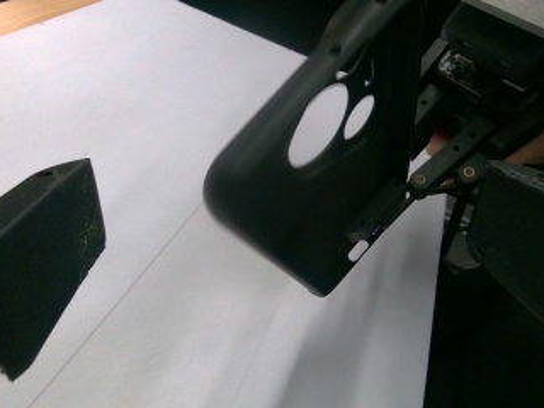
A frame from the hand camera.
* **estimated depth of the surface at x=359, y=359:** 0.25 m.
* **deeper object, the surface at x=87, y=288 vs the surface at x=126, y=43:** The surface at x=126, y=43.
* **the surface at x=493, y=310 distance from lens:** 0.29 m.
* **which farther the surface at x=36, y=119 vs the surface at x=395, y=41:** The surface at x=36, y=119.
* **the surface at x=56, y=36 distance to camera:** 0.42 m.
